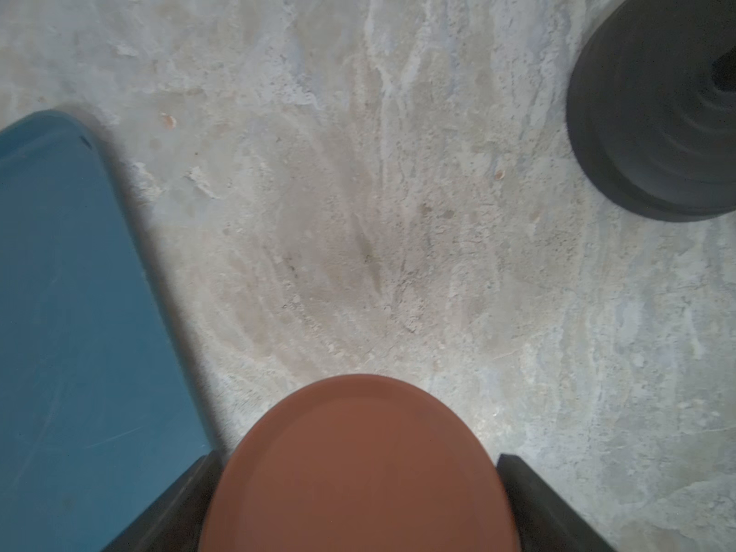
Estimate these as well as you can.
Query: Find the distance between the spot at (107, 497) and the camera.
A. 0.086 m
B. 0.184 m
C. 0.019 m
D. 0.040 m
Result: B.
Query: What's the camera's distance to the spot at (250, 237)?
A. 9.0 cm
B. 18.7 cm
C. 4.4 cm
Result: B.
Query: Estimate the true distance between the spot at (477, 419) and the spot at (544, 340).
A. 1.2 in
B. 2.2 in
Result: B.
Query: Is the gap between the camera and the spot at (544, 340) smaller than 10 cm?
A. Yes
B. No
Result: B.
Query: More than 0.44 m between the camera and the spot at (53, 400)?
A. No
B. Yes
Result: A.
